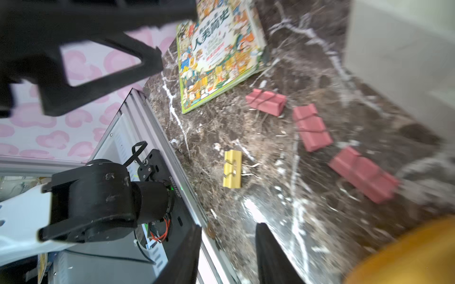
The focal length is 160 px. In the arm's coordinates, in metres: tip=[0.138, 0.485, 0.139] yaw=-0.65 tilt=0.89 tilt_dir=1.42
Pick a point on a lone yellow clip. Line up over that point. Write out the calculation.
Lone yellow clip: at (232, 169)
Where the gripper would land: (278, 212)
Offset right in the picture ≈ -0.057 m
Offset up in the picture ≈ 0.053 m
Picture right, in the arm's axes = (cos(yaw), sin(yaw)) = (cos(-0.65), sin(-0.65)) = (0.796, -0.605)
Picture up, in the arm's axes = (-sin(yaw), cos(yaw)) = (0.605, 0.796)
Move = offset right × picture right + offset up × picture up = -0.057 × (0.796, -0.605) + 0.053 × (0.605, 0.796) = (-0.013, 0.077) m
New position = tip + move = (0.138, 0.485) + (-0.013, 0.077) = (0.125, 0.562) m
Length of the move = √((-0.013)² + 0.077²) = 0.078 m
Lined up before moving (within 0.02 m)? 0.078 ≥ 0.02, so no
